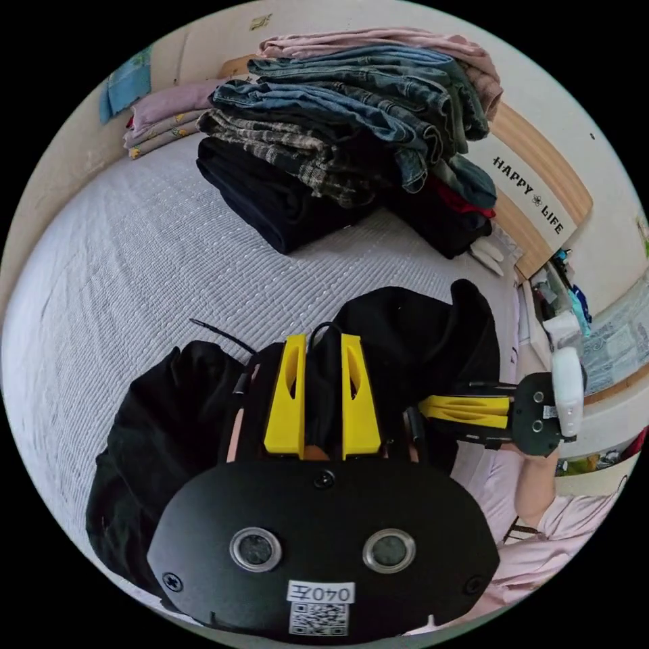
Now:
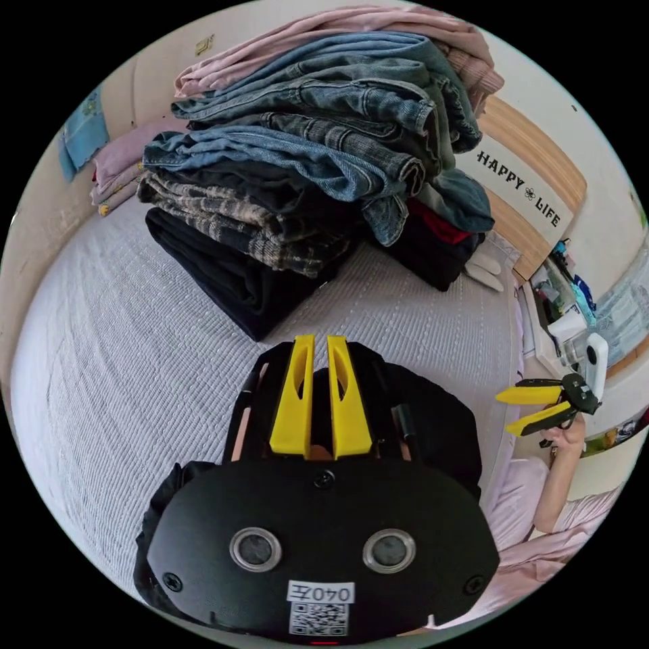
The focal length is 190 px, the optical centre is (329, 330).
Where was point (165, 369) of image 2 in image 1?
[186, 268]
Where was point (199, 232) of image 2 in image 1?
[254, 156]
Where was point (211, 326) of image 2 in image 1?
[242, 238]
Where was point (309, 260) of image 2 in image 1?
[346, 189]
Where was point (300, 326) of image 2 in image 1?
[324, 250]
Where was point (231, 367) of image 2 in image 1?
[255, 270]
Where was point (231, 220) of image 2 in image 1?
[289, 149]
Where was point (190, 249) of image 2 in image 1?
[241, 170]
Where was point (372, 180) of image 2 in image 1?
[406, 132]
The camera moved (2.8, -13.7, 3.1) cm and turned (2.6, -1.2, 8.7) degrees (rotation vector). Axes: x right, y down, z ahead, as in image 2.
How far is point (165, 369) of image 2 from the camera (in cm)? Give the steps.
Match in image 1: (186, 268)
Lens distortion: too large to triangulate
Estimated depth ≈ 27.6 cm
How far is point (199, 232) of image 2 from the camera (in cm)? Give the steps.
Match in image 1: (254, 156)
Lens distortion: too large to triangulate
Estimated depth ≈ 24.8 cm
